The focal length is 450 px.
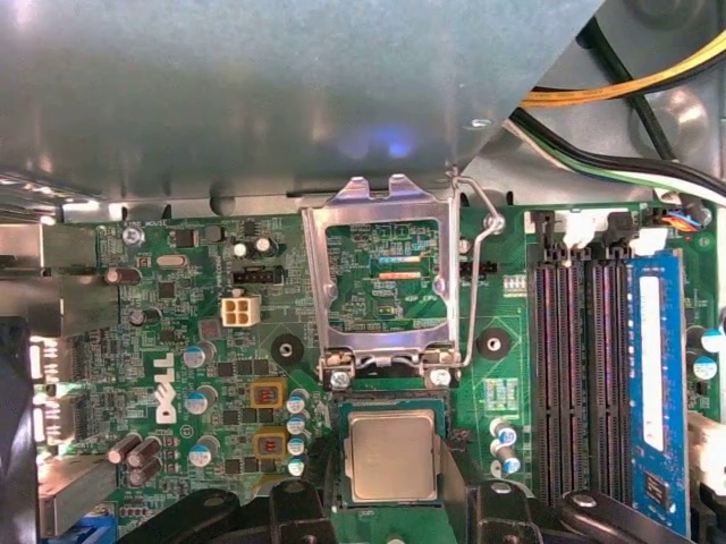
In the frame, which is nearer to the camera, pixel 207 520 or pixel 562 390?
pixel 207 520

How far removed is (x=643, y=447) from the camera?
0.147 meters

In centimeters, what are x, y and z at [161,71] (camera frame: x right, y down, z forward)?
(-2.9, -3.0, 6.6)

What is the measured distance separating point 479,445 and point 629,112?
0.451 ft

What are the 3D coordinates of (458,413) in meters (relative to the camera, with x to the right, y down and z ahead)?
(0.035, 0.049, 0.163)

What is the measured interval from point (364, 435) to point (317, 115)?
111mm

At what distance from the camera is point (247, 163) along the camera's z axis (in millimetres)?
123

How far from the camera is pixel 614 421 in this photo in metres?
0.155

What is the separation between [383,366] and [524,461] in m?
0.062

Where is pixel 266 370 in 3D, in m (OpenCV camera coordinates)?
(-0.035, 0.034, 0.165)

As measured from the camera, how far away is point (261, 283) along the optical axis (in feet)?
0.538

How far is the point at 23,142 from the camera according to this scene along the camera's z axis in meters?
0.098

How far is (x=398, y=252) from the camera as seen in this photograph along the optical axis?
0.163 meters

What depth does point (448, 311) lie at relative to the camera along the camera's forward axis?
0.150 metres

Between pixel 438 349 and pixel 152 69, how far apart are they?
0.123m

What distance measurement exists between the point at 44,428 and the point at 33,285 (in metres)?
0.059

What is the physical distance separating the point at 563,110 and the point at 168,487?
20.7cm

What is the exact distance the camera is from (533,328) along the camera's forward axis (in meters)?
0.158

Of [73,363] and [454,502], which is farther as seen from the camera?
[73,363]

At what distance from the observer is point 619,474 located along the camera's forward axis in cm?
15.5

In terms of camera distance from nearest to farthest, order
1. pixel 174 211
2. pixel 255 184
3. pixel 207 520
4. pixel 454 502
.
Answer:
pixel 207 520
pixel 454 502
pixel 255 184
pixel 174 211

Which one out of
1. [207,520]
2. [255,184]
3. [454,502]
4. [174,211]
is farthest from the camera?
[174,211]

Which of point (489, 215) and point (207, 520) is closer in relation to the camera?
point (207, 520)
